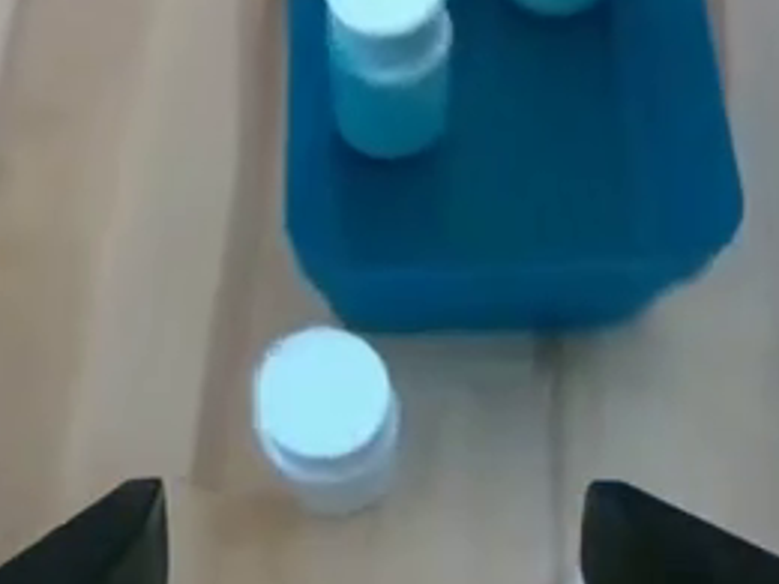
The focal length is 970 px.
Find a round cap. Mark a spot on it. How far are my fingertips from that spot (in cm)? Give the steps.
Where the fingertips would meet: pixel (380, 524), depth ≈ 11.0 cm
Round cap: pixel (325, 399), depth ≈ 25.2 cm
Forward = object depth - fingertip depth = 25.2 - 11.0 = 14.2 cm
Right of the fingertips ≈ -0.1 cm
Down from the fingertips ≈ -0.7 cm
Distance = sqrt(forward^2 + right^2 + down^2) = sqrt(14.2^2 + (-0.1)^2 + (-0.7)^2) = 14.2 cm
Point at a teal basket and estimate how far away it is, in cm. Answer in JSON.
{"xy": [564, 211], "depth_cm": 33.9}
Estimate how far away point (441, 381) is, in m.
0.323
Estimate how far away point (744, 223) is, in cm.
33.1
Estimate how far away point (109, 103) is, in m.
0.371
